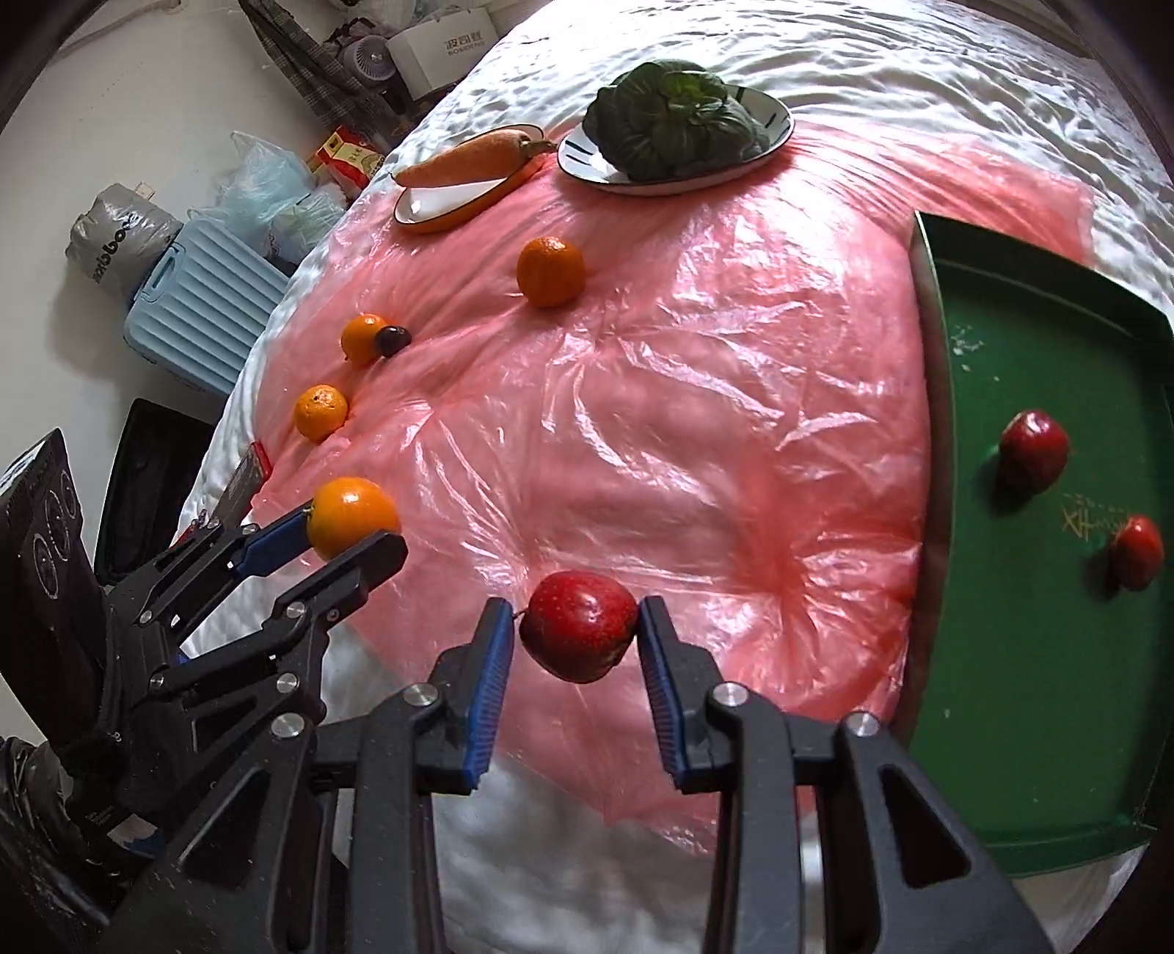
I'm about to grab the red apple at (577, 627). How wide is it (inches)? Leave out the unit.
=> 1.1
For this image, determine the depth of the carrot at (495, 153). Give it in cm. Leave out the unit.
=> 31.3
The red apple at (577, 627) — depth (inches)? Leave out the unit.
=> 4.1
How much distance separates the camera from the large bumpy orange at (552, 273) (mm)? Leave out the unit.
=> 245
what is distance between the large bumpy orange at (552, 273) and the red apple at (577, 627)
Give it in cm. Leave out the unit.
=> 21.4
